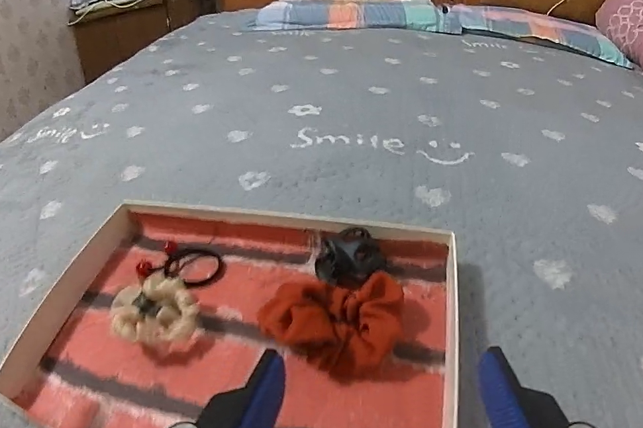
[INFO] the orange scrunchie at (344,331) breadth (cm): 8.5
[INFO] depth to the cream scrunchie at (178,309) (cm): 28.5
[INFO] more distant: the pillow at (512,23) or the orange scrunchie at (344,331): pillow
